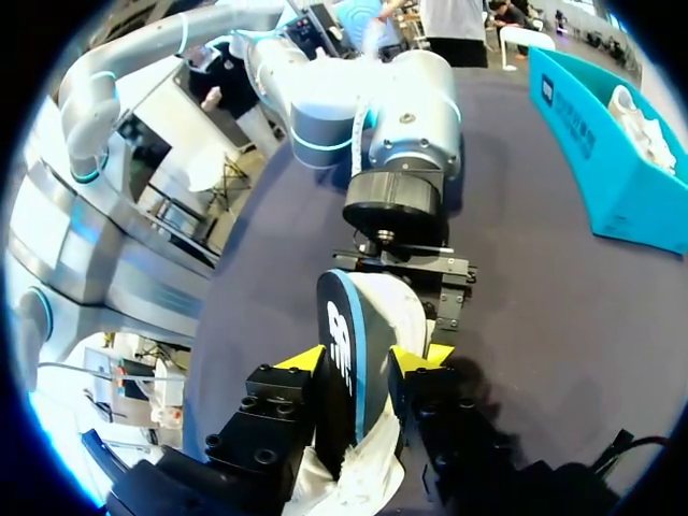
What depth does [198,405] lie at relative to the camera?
290 mm

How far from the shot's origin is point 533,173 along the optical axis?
9.08 inches

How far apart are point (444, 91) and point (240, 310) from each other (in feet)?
1.386

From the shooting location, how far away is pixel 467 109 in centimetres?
33.1

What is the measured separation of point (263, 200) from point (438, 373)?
0.460 m

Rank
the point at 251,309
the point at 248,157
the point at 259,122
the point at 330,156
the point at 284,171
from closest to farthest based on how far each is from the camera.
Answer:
the point at 330,156 → the point at 251,309 → the point at 284,171 → the point at 259,122 → the point at 248,157

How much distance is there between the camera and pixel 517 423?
0.449 ft

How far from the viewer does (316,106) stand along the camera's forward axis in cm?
20.0

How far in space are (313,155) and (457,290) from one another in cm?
25.9

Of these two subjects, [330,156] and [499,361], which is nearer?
[499,361]

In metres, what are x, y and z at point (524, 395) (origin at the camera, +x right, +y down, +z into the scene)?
(0.160, 0.127, 0.148)

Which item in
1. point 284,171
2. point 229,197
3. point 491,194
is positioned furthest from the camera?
point 229,197

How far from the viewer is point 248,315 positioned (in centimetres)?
32.0

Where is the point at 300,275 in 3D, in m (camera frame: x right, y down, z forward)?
(-0.082, 0.016, 0.309)

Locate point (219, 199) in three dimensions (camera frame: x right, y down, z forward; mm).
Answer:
(-1707, -794, 2312)

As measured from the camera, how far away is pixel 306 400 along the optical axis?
7.5cm

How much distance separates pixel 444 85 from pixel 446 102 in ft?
0.110

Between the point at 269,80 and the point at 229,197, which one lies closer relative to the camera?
the point at 269,80

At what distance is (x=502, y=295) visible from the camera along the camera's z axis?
0.198m

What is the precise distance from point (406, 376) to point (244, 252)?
39.0cm

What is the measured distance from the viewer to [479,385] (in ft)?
0.564

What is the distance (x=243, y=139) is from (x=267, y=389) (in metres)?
3.338
